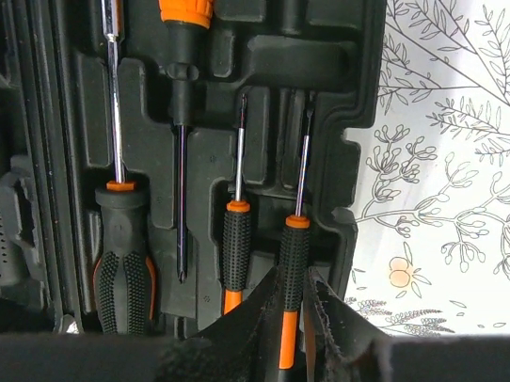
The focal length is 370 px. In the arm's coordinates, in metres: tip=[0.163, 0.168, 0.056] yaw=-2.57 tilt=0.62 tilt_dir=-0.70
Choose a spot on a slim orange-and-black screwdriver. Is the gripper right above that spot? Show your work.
Slim orange-and-black screwdriver: at (294, 240)
Where the gripper would land: (302, 259)
Offset right in the image ≈ -0.003 m
Offset up in the image ≈ 0.009 m
Image right, in the arm's axes = (cos(yaw), sin(yaw)) = (cos(-2.57), sin(-2.57)) = (-0.841, -0.541)
Image up, in the arm's axes = (-sin(yaw), cos(yaw)) = (0.541, -0.841)
Move = offset right · image right + offset up · image up = -0.003 · (-0.841, -0.541) + 0.009 · (0.541, -0.841) = (0.007, -0.006) m
Target = tip + move = (0.163, 0.168) + (0.007, -0.006) = (0.170, 0.162) m
Distance to move = √(0.007² + (-0.006)²) = 0.009 m
Lined up (within 0.02 m)? 0.009 < 0.02, so yes
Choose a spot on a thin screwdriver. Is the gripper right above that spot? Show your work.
Thin screwdriver: at (238, 220)
Where the gripper would land: (302, 259)
Offset right in the image ≈ -0.032 m
Offset up in the image ≈ 0.016 m
Image right, in the arm's axes = (cos(yaw), sin(yaw)) = (cos(-2.57), sin(-2.57)) = (-0.841, -0.541)
Image up, in the arm's axes = (-sin(yaw), cos(yaw)) = (0.541, -0.841)
Move = offset right · image right + offset up · image up = -0.032 · (-0.841, -0.541) + 0.016 · (0.541, -0.841) = (0.036, 0.004) m
Target = tip + move = (0.163, 0.168) + (0.036, 0.004) = (0.199, 0.172) m
Distance to move = √(0.036² + 0.004²) = 0.036 m
Lined up (within 0.02 m)? 0.036 ≥ 0.02, so no
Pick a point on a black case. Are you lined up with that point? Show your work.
Black case: at (276, 51)
Where the gripper would land: (302, 259)
Offset right in the image ≈ -0.015 m
Offset up in the image ≈ 0.090 m
Image right, in the arm's axes = (cos(yaw), sin(yaw)) = (cos(-2.57), sin(-2.57)) = (-0.841, -0.541)
Image up, in the arm's axes = (-sin(yaw), cos(yaw)) = (0.541, -0.841)
Move = offset right · image right + offset up · image up = -0.015 · (-0.841, -0.541) + 0.090 · (0.541, -0.841) = (0.061, -0.068) m
Target = tip + move = (0.163, 0.168) + (0.061, -0.068) = (0.224, 0.100) m
Distance to move = √(0.061² + (-0.068)²) = 0.091 m
Lined up (within 0.02 m)? 0.091 ≥ 0.02, so no
